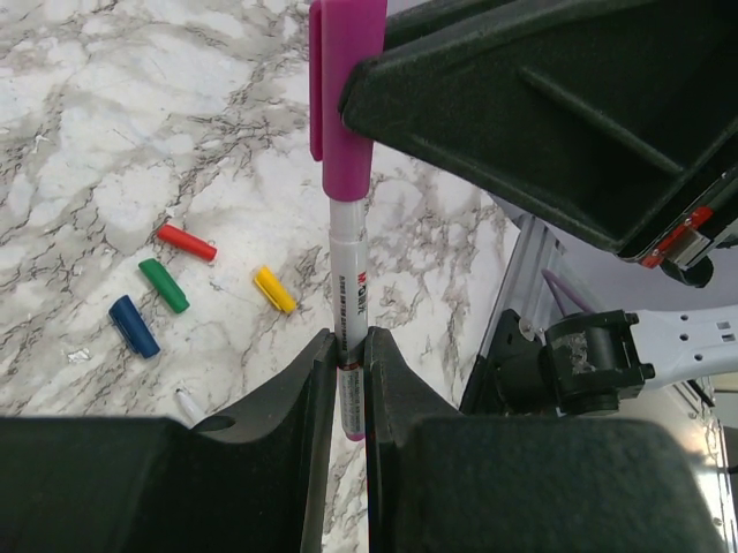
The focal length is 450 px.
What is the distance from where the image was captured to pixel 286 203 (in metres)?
0.408

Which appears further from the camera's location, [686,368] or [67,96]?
[686,368]

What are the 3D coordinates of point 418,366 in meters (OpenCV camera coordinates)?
(0.043, 0.081, 0.433)

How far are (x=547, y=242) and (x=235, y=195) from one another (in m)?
0.492

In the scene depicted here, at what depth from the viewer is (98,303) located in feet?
0.930

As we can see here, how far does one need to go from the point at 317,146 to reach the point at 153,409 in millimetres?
242

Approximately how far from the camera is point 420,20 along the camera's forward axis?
3.58 inches

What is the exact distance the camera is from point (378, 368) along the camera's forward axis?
4.16 inches

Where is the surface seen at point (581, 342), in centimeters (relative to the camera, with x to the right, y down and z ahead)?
(18.4, 5.3, 39.7)

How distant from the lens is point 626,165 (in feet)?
0.365

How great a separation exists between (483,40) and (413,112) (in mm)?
18

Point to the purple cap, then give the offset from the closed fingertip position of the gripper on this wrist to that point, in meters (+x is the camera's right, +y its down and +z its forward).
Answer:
(345,167), offset (0.001, -0.044, -0.047)

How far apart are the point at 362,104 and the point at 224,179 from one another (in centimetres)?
32.1

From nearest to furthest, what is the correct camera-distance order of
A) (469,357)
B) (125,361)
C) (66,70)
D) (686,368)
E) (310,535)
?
(310,535) < (125,361) < (66,70) < (686,368) < (469,357)

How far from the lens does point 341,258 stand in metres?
0.119

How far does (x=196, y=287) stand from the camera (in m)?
0.327

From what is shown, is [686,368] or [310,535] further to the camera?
[686,368]

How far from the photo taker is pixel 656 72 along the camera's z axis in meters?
0.099

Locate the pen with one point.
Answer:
(347, 271)
